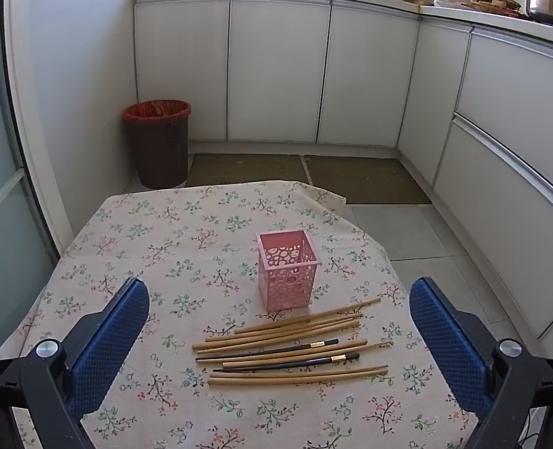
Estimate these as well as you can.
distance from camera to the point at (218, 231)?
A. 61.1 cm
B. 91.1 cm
A. 61.1 cm
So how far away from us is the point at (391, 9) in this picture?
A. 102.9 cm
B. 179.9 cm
A. 102.9 cm
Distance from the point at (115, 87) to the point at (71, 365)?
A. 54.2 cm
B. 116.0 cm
B. 116.0 cm
